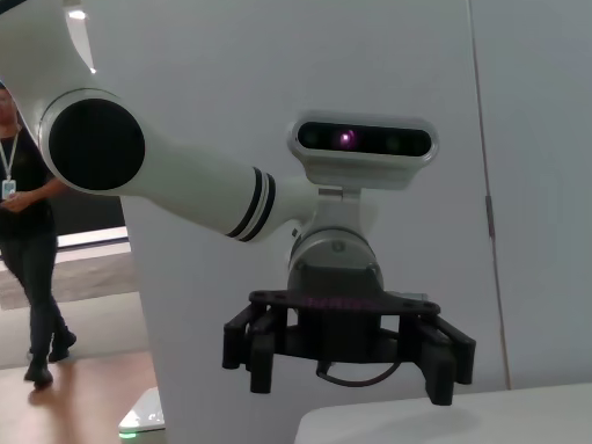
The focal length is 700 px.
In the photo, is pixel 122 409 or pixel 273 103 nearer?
pixel 273 103

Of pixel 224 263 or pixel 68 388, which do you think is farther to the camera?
pixel 68 388

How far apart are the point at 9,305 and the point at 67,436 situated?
1.863m

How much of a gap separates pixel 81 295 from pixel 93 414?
1.564 metres

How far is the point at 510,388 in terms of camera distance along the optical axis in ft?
2.448

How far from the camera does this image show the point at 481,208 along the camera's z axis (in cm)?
72.9

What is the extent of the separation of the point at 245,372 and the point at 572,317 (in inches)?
13.94

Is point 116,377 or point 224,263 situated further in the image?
point 116,377

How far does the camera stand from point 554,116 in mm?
706

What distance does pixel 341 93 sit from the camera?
731 millimetres

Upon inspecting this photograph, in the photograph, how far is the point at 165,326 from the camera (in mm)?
784

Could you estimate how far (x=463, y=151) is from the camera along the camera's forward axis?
2.369 feet

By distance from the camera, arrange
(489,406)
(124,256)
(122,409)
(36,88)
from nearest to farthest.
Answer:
(36,88), (489,406), (122,409), (124,256)

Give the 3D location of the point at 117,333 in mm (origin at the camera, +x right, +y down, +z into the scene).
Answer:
(-976, 609, 3837)

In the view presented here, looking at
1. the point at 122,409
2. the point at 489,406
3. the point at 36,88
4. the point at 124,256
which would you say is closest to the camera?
the point at 36,88

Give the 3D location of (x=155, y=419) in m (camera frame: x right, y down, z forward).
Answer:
(-0.417, 0.587, 2.083)

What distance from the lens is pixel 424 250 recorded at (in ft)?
2.427

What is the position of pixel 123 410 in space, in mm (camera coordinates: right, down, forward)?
(-694, 761, 2819)

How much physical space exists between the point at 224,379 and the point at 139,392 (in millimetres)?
2363

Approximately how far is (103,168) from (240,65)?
1.093 feet

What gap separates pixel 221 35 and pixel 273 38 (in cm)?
5.5

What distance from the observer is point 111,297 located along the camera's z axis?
4204 millimetres

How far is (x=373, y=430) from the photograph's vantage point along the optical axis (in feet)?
2.163
